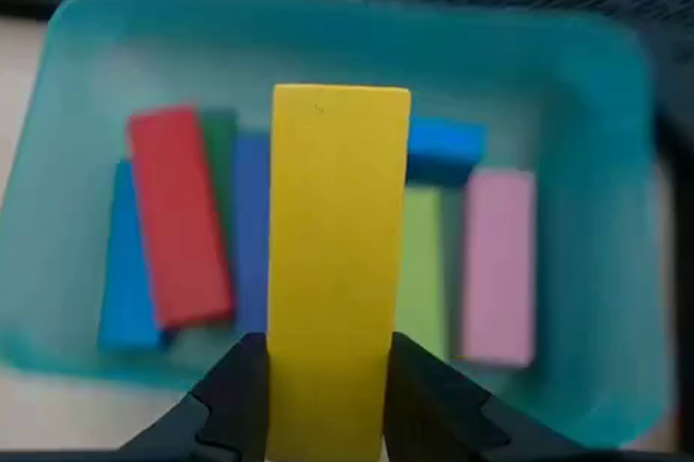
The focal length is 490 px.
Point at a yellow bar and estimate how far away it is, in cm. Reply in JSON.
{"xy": [341, 123], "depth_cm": 8.4}
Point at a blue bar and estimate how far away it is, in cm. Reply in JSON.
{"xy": [128, 324], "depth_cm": 18.2}
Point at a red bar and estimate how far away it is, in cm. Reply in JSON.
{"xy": [174, 185], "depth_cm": 16.4}
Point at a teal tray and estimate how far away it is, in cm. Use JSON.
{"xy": [537, 75], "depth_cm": 17.4}
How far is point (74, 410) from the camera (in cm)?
18.9
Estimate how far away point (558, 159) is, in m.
0.186
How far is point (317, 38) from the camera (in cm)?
17.0
